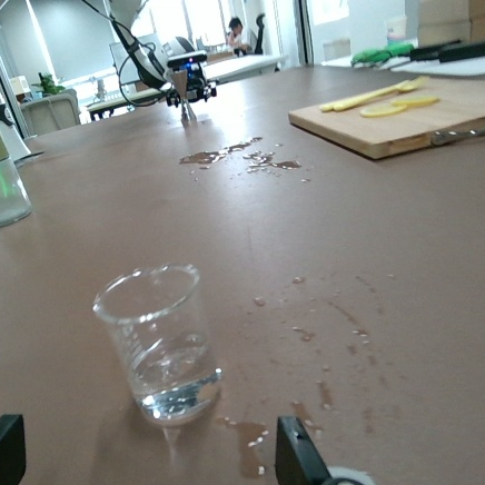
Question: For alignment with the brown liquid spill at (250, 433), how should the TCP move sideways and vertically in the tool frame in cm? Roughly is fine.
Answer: right: 4 centimetres; down: 1 centimetre

